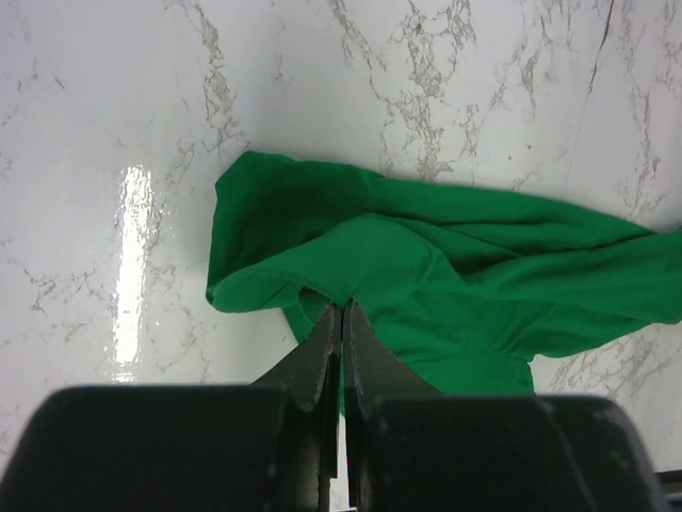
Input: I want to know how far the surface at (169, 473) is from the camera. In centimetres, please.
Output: About 3.0 cm from the camera.
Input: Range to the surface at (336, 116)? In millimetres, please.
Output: Around 315 mm.
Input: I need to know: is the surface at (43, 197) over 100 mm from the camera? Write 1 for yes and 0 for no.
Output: 1
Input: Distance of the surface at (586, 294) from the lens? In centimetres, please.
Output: I'd estimate 41.9 cm.
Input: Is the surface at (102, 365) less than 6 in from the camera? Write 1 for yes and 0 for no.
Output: 0
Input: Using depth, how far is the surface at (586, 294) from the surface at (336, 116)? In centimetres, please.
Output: They're about 30.7 cm apart.
